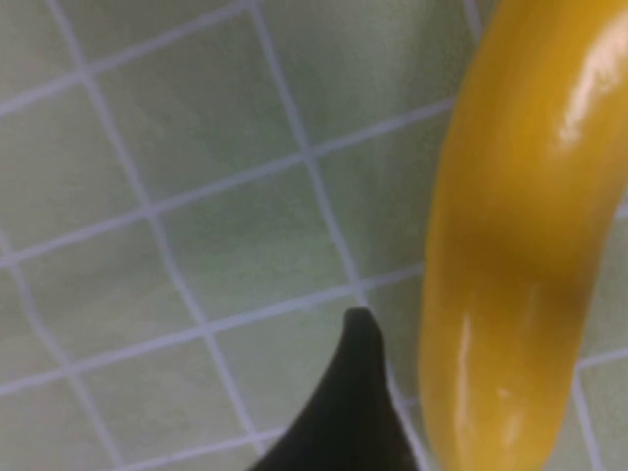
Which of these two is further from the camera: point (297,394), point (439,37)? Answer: Point (297,394).
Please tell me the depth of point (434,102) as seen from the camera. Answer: About 5.5in.
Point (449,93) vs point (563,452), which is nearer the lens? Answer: Point (449,93).
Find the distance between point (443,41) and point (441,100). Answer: About 0.5in.
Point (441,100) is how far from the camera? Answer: About 5.5in.
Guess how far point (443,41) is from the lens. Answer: About 5.4in.
